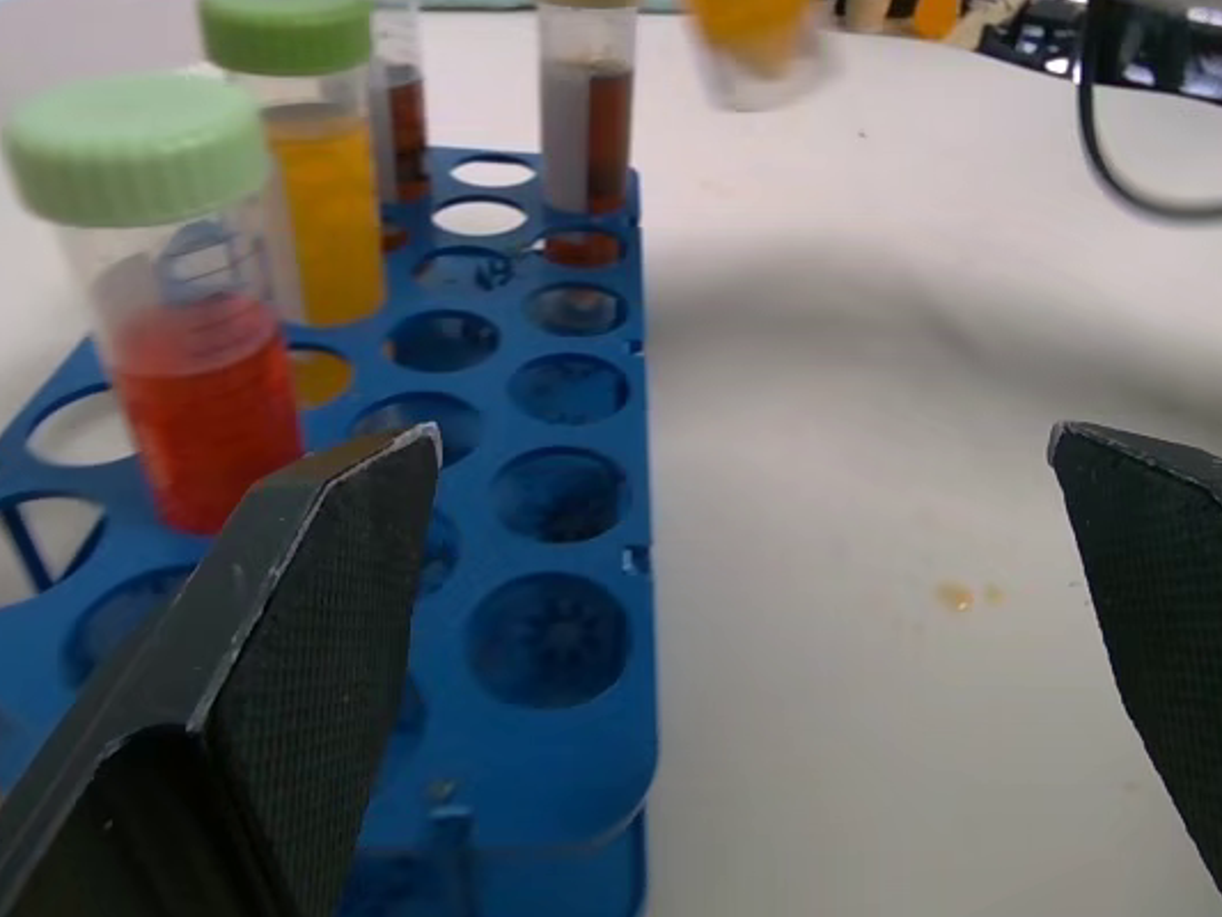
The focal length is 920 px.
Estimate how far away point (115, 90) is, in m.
0.14
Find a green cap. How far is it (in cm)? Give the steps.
Location: (267, 28)
Opposite edges: (202, 27), (370, 27)
Size in the image = 370 - 202 = 168 px
Real size ≈ 3.3 cm
Distance = focal length × real size / size in the image = 920 × 3.3 / 168 = 18.1 cm
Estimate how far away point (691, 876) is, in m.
0.16
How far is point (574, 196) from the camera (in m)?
0.28
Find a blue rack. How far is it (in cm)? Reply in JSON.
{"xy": [521, 753], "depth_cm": 13.2}
